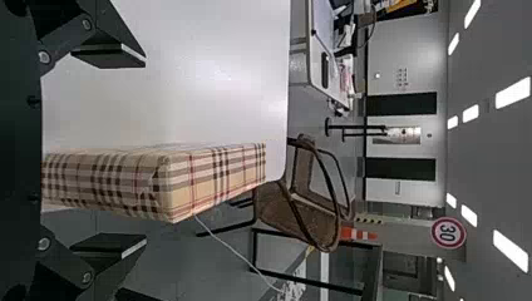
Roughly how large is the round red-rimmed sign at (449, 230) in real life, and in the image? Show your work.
True size ≈ 46.5 cm
Edges: (449, 217), (449, 248)
Apparent size = 248 − 217 = 31 px
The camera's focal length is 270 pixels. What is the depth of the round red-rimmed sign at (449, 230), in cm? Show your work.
Distance from the camera = focal length × true size ÷ apparent size = 270 × 46.5 ÷ 31 = 405.0 cm
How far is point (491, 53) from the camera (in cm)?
512.7
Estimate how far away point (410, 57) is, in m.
9.138
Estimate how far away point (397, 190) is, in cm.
950.8
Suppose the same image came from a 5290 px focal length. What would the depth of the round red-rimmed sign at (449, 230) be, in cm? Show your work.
Distance from the camera = focal length × true size ÷ apparent size = 5290 × 46.5 ÷ 31 = 7935.0 cm
